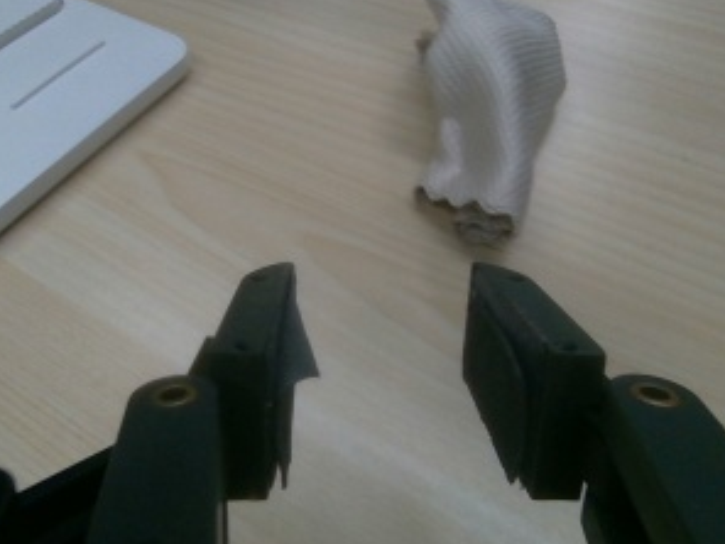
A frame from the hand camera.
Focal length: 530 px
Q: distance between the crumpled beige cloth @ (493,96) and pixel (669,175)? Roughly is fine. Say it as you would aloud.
Nine centimetres
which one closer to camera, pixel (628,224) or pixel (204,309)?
Pixel (204,309)
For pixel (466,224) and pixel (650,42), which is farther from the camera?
Pixel (650,42)
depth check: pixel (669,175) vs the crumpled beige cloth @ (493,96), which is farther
Pixel (669,175)
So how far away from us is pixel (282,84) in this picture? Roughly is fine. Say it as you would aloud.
Twenty-five centimetres
